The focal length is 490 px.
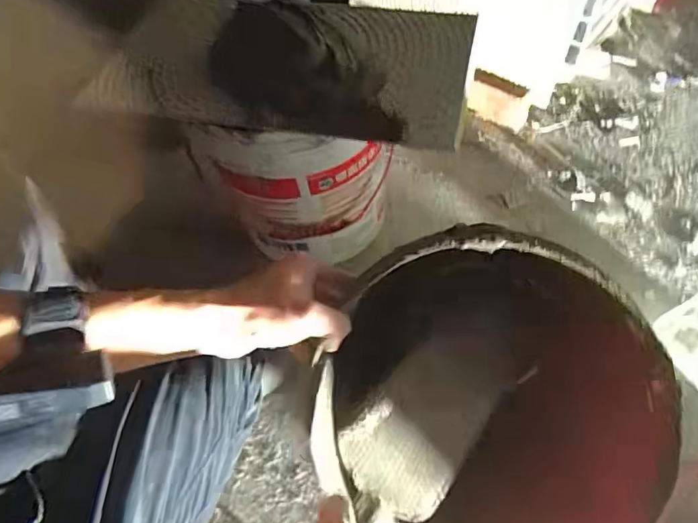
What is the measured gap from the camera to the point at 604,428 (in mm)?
419

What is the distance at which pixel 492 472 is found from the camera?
443mm

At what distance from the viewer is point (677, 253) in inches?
33.74

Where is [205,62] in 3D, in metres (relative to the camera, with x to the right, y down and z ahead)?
(-0.203, -0.285, 0.697)

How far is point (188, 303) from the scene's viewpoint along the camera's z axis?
1.261 feet

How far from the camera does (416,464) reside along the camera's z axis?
0.418m

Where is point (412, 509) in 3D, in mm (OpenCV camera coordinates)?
(52, 198, 409)

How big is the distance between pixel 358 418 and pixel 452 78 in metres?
0.467

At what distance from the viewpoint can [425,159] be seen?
104.2cm

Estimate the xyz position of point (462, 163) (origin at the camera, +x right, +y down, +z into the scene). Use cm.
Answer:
(24.2, -21.0, 102.2)

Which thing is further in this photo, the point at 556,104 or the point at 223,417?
the point at 556,104

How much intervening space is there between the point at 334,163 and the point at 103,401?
0.448 metres

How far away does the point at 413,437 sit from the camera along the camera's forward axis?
16.54 inches

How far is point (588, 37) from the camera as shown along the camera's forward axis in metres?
1.049

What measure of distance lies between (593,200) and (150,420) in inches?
33.47

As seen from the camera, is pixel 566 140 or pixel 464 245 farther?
pixel 566 140

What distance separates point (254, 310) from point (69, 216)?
43.6cm

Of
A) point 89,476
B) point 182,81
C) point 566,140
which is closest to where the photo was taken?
point 89,476

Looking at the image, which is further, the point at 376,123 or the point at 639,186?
the point at 639,186

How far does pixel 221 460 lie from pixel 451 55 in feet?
1.952

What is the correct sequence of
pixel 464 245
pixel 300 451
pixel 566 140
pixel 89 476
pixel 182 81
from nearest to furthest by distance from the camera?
pixel 464 245 → pixel 89 476 → pixel 182 81 → pixel 300 451 → pixel 566 140

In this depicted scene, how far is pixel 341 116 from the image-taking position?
0.625 m

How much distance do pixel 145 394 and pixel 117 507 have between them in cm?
10.1
